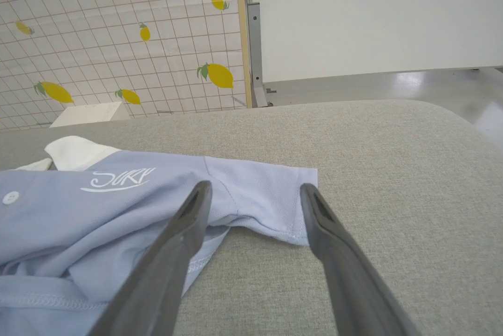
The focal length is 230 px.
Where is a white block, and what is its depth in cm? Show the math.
Location: (109, 111)
Opposite edges: (57, 117), (127, 110)
Size in the image = √((127 − 57)² + (117 − 110)²) = 70 px
Actual size ≈ 24.2 cm
Depth = focal length × actual size ÷ size in the image = 230 × 24.2 ÷ 70 = 79.5 cm
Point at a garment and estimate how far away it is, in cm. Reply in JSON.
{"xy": [55, 229], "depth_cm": 15.6}
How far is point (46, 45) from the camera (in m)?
0.691
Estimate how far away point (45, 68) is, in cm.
74.5
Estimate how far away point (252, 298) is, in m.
0.156
